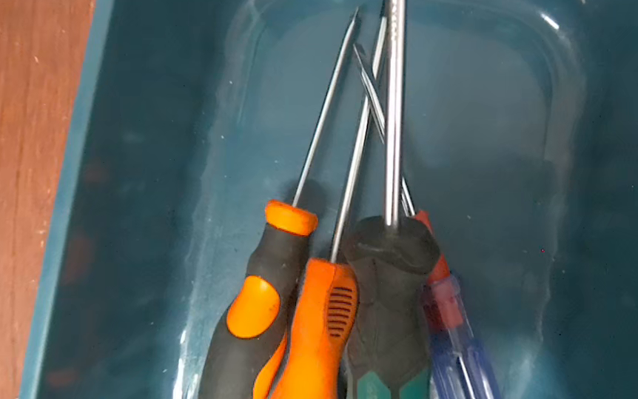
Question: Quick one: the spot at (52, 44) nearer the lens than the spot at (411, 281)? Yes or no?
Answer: No

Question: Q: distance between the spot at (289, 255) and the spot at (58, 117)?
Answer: Approximately 117 millimeters.

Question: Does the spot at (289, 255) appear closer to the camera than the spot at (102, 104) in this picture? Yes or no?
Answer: No

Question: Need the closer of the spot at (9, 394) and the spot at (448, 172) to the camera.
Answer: The spot at (448, 172) is the nearer one.

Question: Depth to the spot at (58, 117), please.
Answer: The depth is 217 millimeters.

